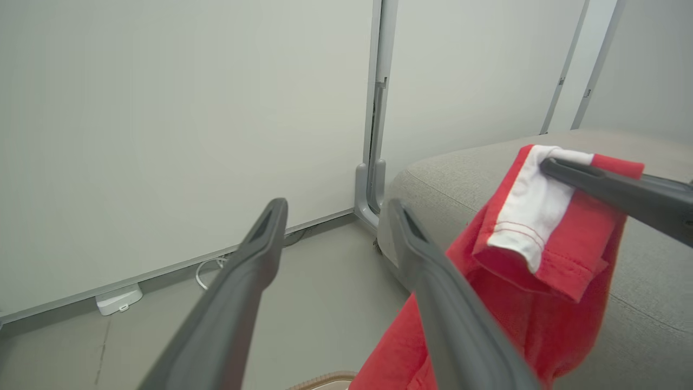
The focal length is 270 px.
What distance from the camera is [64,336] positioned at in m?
0.55

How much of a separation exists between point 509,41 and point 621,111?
568mm

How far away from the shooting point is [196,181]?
1.973 feet

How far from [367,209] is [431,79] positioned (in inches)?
18.45

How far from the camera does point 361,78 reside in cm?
71.2

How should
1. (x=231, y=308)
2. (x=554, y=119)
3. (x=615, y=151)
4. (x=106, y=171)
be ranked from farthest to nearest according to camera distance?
(x=554, y=119)
(x=615, y=151)
(x=106, y=171)
(x=231, y=308)

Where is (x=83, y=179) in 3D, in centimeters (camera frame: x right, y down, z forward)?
(-51.2, -1.8, 48.7)

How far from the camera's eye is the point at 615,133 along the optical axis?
76.8 cm

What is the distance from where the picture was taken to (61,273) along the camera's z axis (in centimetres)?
52.8

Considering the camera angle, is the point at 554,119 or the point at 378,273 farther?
the point at 554,119

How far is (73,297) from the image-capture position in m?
0.56

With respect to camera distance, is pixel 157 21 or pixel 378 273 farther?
pixel 378 273

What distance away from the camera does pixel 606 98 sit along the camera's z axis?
1057 mm

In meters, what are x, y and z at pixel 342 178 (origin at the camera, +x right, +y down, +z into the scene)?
(-0.014, -0.031, 0.826)

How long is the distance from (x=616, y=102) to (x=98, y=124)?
1675 mm

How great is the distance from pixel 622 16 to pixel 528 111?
0.47 metres

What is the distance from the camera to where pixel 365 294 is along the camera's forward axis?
68.4 centimetres

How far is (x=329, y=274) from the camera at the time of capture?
741 millimetres

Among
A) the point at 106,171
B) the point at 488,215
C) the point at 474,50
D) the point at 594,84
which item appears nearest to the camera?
the point at 488,215

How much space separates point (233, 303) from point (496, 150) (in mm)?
699

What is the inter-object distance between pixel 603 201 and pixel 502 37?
104.4 centimetres

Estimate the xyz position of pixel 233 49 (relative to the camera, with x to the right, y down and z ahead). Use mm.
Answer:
(-233, -287, 532)

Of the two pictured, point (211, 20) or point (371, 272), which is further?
point (371, 272)
